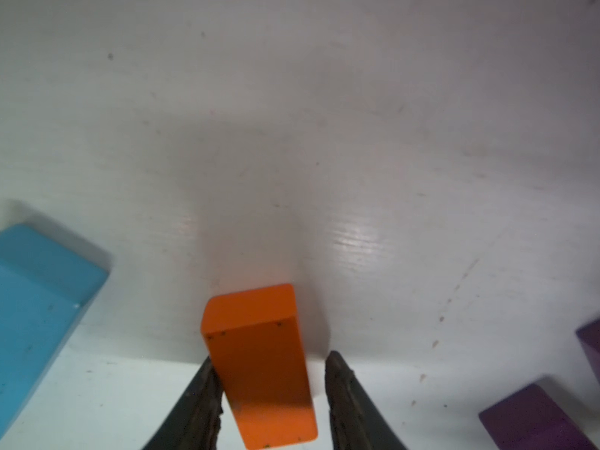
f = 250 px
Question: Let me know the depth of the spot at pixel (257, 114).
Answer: 2.5 inches

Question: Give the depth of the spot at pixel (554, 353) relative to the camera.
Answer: 4.6 inches

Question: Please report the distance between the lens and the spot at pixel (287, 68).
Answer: 2.4 inches

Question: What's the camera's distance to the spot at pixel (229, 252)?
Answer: 3.1 inches

